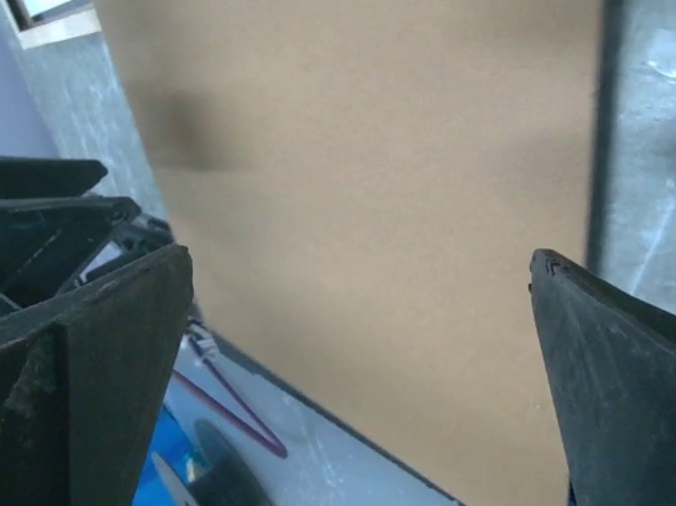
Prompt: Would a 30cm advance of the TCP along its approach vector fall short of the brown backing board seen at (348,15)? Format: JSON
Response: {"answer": false}

